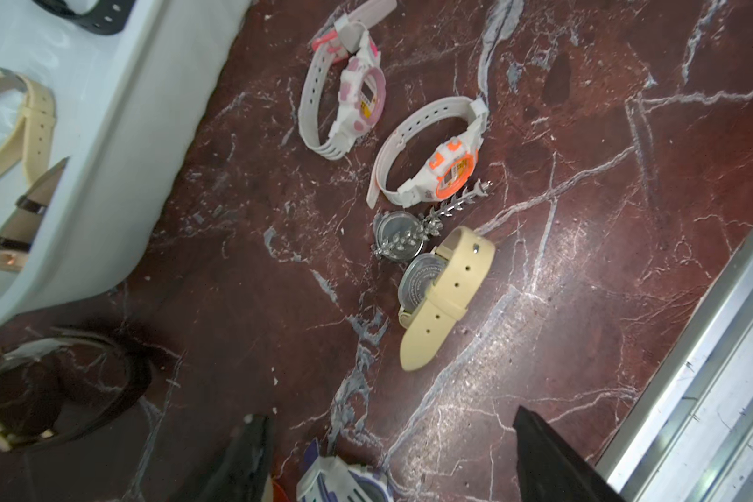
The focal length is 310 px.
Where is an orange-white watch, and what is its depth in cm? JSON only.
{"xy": [447, 168], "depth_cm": 15.0}
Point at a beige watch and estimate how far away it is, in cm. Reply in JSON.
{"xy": [466, 252], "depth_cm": 11.9}
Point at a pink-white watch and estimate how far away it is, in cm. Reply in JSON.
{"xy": [348, 40], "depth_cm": 17.0}
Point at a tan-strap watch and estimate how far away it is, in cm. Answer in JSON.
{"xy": [27, 143], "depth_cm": 17.2}
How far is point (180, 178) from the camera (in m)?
0.183
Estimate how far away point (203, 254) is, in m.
0.182
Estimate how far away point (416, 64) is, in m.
0.183
